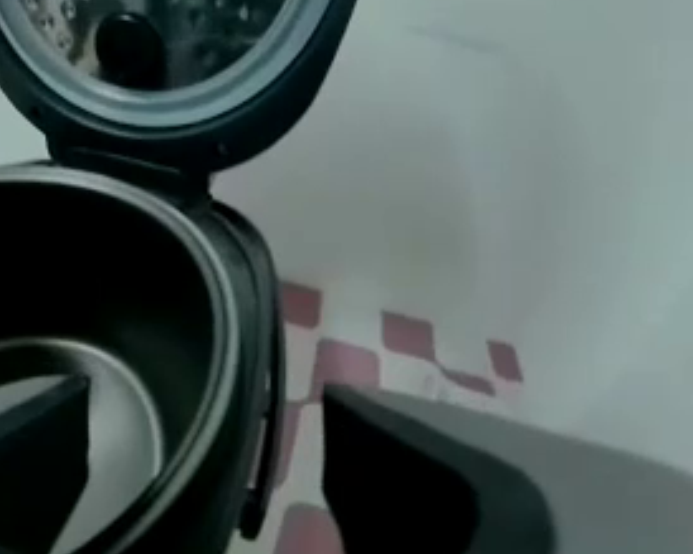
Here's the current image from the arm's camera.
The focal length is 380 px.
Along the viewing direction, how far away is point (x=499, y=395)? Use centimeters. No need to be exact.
45 cm
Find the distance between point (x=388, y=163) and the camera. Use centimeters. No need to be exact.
38 cm
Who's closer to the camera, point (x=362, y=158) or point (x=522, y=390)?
Point (x=362, y=158)
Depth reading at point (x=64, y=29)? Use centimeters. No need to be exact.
16 cm
